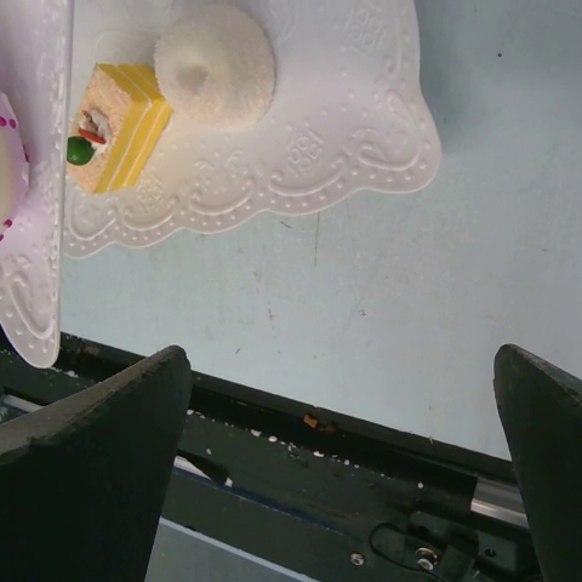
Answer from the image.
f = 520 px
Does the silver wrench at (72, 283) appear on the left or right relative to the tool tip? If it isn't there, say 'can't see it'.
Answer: can't see it
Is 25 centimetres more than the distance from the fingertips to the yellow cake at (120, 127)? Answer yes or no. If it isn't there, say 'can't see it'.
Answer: yes
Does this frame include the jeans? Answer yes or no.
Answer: no
